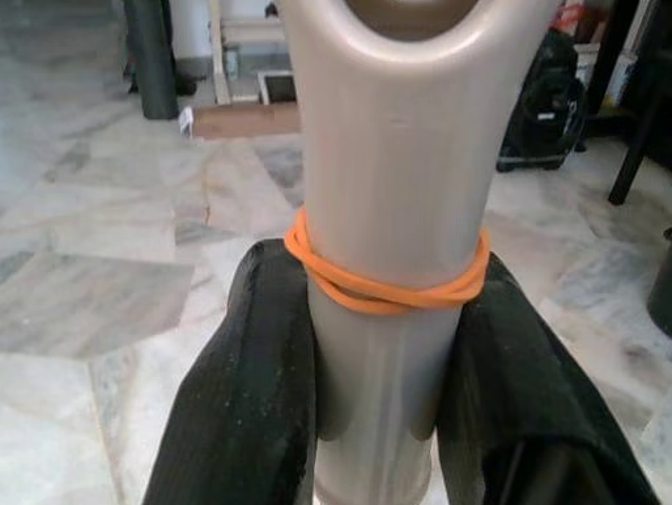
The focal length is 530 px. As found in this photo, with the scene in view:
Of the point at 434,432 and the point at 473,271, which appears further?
the point at 434,432

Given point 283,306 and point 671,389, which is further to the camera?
point 671,389

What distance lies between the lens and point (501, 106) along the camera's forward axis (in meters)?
0.060

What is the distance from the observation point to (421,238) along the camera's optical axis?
0.194ft

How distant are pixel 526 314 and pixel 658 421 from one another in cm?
112.1

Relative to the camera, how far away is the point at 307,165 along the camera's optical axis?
0.060m

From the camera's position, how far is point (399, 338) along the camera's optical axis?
0.067 metres

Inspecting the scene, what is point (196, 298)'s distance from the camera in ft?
3.869

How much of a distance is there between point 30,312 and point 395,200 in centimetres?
126.1

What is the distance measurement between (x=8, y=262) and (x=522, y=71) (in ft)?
4.654

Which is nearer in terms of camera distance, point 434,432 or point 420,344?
point 420,344

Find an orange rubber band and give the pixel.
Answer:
(386, 291)

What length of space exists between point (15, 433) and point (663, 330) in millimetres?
1292

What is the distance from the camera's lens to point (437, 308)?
0.065m

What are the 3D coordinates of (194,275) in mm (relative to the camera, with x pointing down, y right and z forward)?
(52, -329, 1239)

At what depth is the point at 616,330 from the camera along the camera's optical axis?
1167 mm

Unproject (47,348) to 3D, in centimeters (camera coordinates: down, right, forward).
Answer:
(18.9, -56.9, 105.3)

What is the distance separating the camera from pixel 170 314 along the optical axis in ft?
3.741
